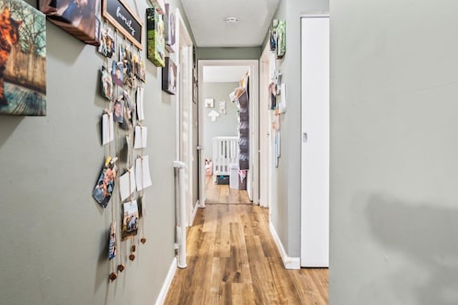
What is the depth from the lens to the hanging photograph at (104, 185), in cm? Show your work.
Opposite edges: (116, 157), (98, 204)
Actual size parallel to the image plane ≈ 16.5 cm
Size in the image = √((116 - 98)² + (204 - 157)²) = 50 px
Focal length ≈ 300 px
Depth = focal length × actual size / size in the image = 300 × 16.5 / 50 = 99.0 cm
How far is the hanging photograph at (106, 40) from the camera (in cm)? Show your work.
Opposite edges: (106, 25), (103, 56)
Actual size parallel to the image plane ≈ 10.2 cm
Size in the image = √((106 - 103)² + (56 - 25)²) = 31 px
Depth = focal length × actual size / size in the image = 300 × 10.2 / 31 = 98.7 cm
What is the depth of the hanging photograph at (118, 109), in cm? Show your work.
Opposite edges: (120, 95), (120, 123)
Actual size parallel to the image plane ≈ 10.2 cm
Size in the image = 123 - 95 = 28 px
Depth = focal length × actual size / size in the image = 300 × 10.2 / 28 = 109.3 cm
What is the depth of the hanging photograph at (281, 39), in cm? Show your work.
Opposite edges: (280, 20), (280, 58)
Actual size parallel to the image plane ≈ 31.9 cm
Size in the image = 58 - 20 = 38 px
Depth = focal length × actual size / size in the image = 300 × 31.9 / 38 = 251.8 cm
